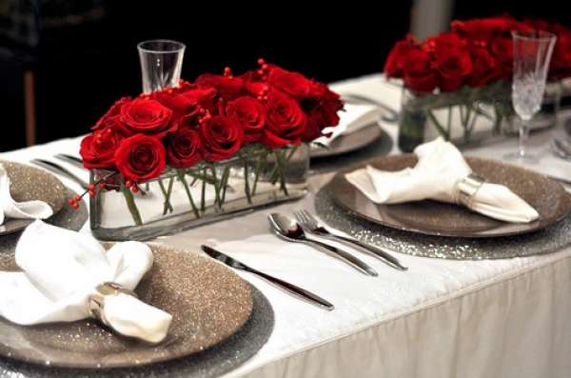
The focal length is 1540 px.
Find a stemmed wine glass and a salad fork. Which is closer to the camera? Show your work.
Stemmed wine glass: pixel (529, 80), depth ≈ 217.5 cm
Salad fork: pixel (328, 234), depth ≈ 191.2 cm
Comparison: 191.2 < 217.5
Closer to the camera: salad fork
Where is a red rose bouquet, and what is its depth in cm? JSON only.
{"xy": [207, 131], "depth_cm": 185.1}
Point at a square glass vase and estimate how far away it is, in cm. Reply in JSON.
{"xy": [198, 193], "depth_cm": 192.4}
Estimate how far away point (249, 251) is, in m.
1.86
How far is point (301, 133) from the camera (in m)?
1.94
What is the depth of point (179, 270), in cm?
172.8
